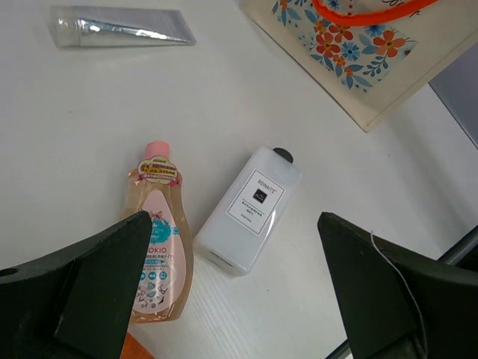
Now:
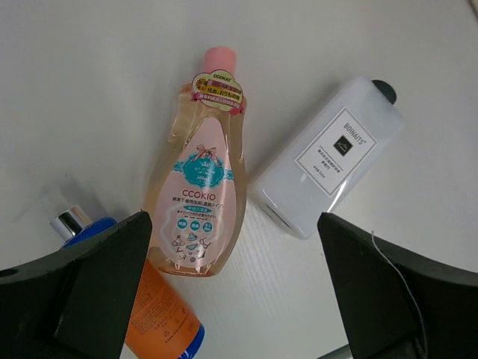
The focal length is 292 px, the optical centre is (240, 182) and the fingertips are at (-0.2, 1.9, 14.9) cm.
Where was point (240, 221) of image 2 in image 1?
[190, 269]
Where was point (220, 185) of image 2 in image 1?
[169, 239]
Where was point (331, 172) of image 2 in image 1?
[256, 216]
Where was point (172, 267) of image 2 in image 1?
[136, 316]
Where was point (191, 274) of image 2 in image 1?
[154, 320]
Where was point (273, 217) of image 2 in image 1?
[218, 262]
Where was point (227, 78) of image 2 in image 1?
[163, 161]
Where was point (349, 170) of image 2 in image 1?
[269, 213]
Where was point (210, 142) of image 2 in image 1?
[156, 208]
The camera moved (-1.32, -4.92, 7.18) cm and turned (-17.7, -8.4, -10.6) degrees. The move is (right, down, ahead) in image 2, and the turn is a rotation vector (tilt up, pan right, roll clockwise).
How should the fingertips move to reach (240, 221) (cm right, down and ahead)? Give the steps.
In image 1: (190, 269)
Lens distortion: small
Corrected for the turn = (190, 269) rotated by (17.7, 8.4, 10.6) degrees = (228, 170)
Disparity in y = 170 - 221 = -51 px
Pixels from centre = 170 - 182 = -12 px
Depth = (focal length * move down - pixels from centre * move ahead) / disparity = (292 * (-4.92) - (-12) * 7.18) / (-51) = (-1436.64 - (-86.16)) / (-51) = -1350.48 / (-51) = 26.5 cm
Right of the camera = (x - centre x) * depth / focal length = (240 - 240) * 26.5 / 292 = 0.0 cm
Down from the camera = (y - centre y) * depth / focal length = (221 - 182) * 26.5 / 292 = 3.5 cm
Offset = (right, down, depth) - fingertips = (0.0, 3.5, 26.5) - (-0.2, 1.9, 14.9) = (0.2, 1.6, 11.6) cm
If I closed now, would that point be between the fingertips? no
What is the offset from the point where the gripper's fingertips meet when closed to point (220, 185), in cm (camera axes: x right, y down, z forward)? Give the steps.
In image 1: (169, 239)
Lens distortion: small
Corrected for the turn = (169, 239) rotated by (17.7, 8.4, 10.6) degrees = (213, 138)
Disparity in y = 138 - 185 = -47 px
Pixels from centre = 138 - 182 = -44 px
Depth = (focal length * move down - pixels from centre * move ahead) / disparity = (292 * (-4.92) - (-44) * 7.18) / (-47) = (-1436.64 - (-315.92)) / (-47) = -1120.72 / (-47) = 23.8 cm
Right of the camera = (x - centre x) * depth / focal length = (220 - 240) * 23.8 / 292 = -1.6 cm
Down from the camera = (y - centre y) * depth / focal length = (185 - 182) * 23.8 / 292 = 0.2 cm
Offset = (right, down, depth) - fingertips = (-1.6, 0.2, 23.8) - (-0.2, 1.9, 14.9) = (-1.4, -1.7, 8.9) cm
If I closed now, would that point be between the fingertips? no
